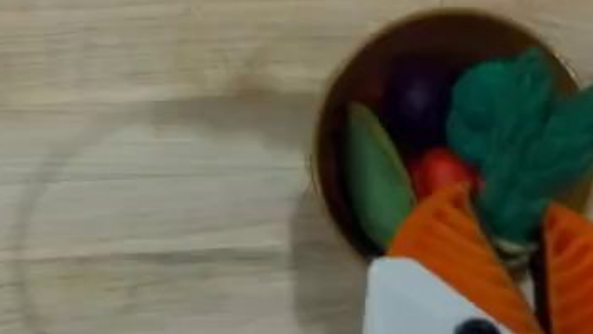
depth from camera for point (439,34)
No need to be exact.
The camera is 0.31 m from point (439,34).
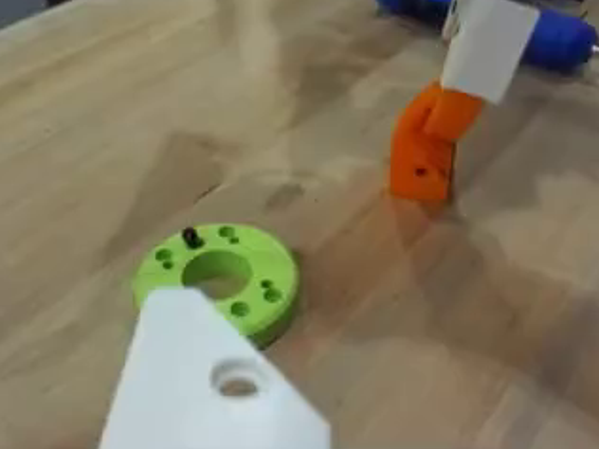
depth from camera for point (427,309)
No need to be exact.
The camera is 0.38 m from point (427,309).
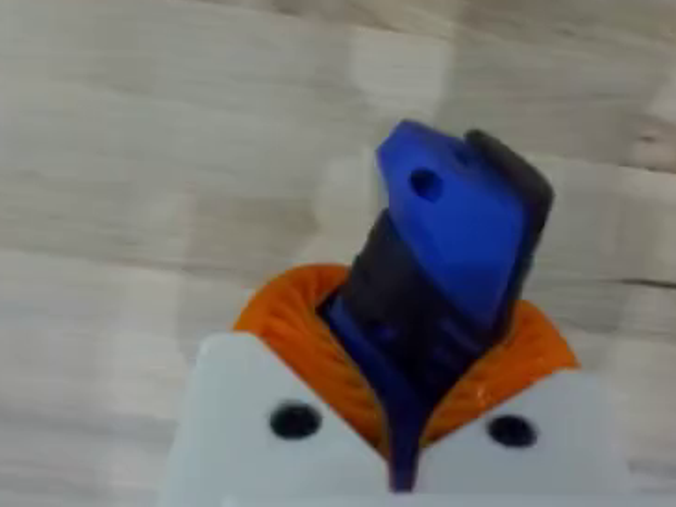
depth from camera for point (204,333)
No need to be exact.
The camera is 0.37 m from point (204,333).
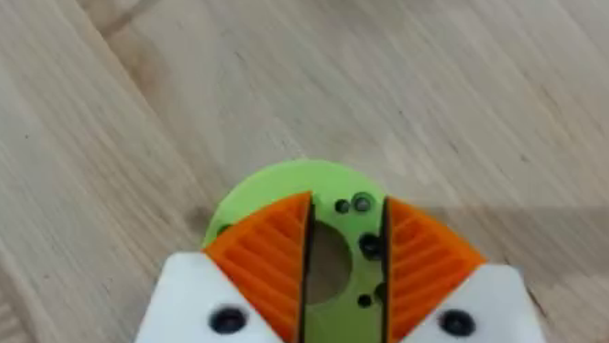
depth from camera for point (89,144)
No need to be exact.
The camera is 0.24 m from point (89,144).
